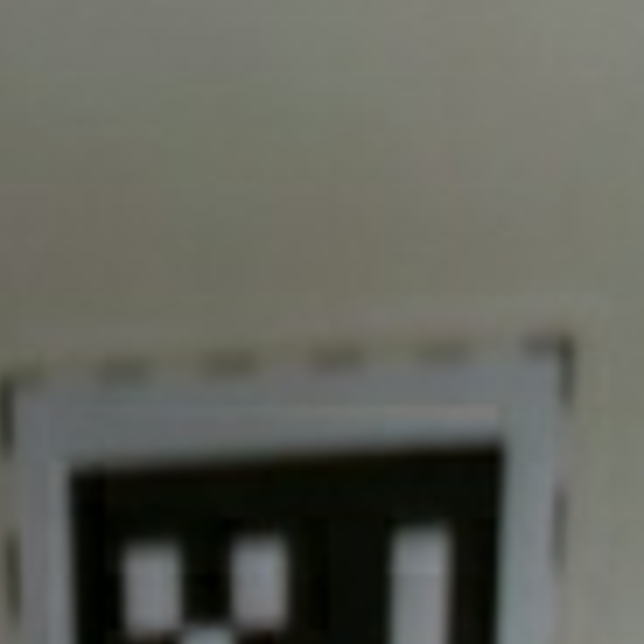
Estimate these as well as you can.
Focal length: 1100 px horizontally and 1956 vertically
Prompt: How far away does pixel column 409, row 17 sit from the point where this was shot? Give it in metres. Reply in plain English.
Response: Pixel column 409, row 17 appears at a camera distance of 0.064 metres.

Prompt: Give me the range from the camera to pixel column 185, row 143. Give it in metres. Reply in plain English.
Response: Pixel column 185, row 143 sits 0.063 metres from the camera.

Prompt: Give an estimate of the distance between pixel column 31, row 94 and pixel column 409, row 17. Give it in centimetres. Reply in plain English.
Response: Pixel column 409, row 17 lies at a distance from pixel column 31, row 94 of about 2.2 centimetres.

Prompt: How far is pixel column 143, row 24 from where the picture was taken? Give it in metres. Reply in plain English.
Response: Pixel column 143, row 24 sits 0.062 metres from the camera.

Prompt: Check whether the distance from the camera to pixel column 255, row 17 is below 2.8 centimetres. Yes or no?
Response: No

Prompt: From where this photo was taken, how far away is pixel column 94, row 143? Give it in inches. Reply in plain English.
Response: Measured from the camera, pixel column 94, row 143 is 2.5 inches away.

